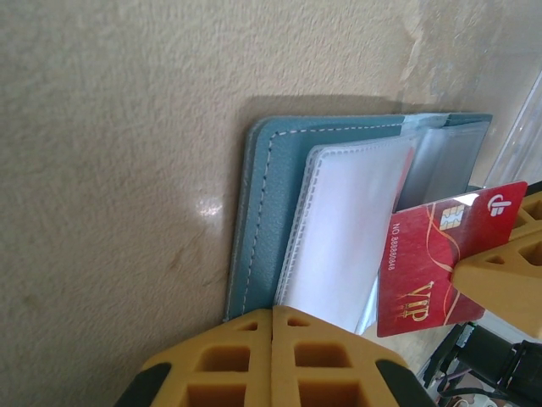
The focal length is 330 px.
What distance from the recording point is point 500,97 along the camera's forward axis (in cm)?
18.7

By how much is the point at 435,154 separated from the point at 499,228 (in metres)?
0.039

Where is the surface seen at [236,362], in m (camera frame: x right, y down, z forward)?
(-0.007, 0.036, 0.074)

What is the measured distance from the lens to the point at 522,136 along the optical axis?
274 millimetres

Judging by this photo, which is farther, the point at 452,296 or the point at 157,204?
the point at 452,296

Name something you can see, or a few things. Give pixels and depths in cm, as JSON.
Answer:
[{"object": "red card", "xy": [432, 263], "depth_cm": 13.6}]

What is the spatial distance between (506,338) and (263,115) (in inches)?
22.64

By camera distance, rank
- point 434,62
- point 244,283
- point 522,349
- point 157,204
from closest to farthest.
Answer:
point 157,204, point 244,283, point 434,62, point 522,349

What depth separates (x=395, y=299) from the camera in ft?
0.481

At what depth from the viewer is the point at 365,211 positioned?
0.102m

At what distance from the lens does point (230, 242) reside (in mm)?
78

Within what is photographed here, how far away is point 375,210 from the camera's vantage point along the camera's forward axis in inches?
4.24

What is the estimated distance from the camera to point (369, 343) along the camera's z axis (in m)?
0.070

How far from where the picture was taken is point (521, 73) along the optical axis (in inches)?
7.73

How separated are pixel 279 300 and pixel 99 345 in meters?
0.045

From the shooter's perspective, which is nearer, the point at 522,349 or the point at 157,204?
the point at 157,204

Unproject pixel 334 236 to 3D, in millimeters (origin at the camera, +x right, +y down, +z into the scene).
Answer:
(19, 10, 95)
